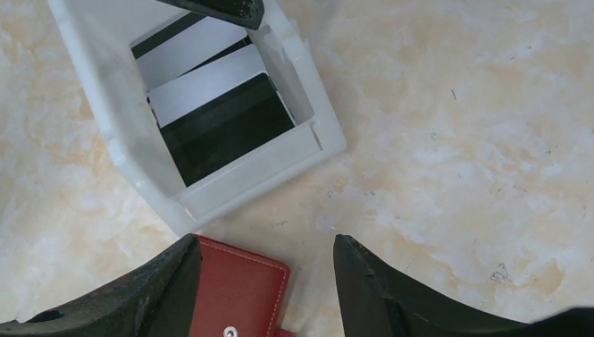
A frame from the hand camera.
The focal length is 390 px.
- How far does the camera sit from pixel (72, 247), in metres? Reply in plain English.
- The z-distance from the camera to pixel (72, 247) is 0.291 m.
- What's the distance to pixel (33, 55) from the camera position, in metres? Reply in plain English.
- Looking through the camera, pixel (33, 55) is about 0.342 m away.
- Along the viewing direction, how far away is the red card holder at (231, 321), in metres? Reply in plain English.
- Along the camera's viewing axis, the red card holder at (231, 321) is 0.238 m out.
